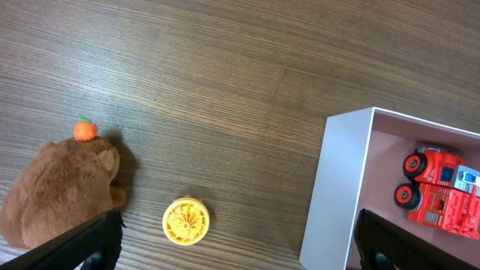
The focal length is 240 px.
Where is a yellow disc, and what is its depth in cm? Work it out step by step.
Pixel: (186, 220)
Endpoints: (164, 232), (207, 210)
Apparent size = √((207 - 164)² + (232 - 210)²) = 48 px
Actual size ≈ 5.2 cm
Depth = focal length × actual size / apparent size = 240 × 5.2 / 48 = 26.0 cm
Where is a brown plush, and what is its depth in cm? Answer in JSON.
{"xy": [57, 190], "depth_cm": 20.1}
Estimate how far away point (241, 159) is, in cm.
30.6
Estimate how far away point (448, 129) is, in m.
0.250
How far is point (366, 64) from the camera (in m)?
0.337
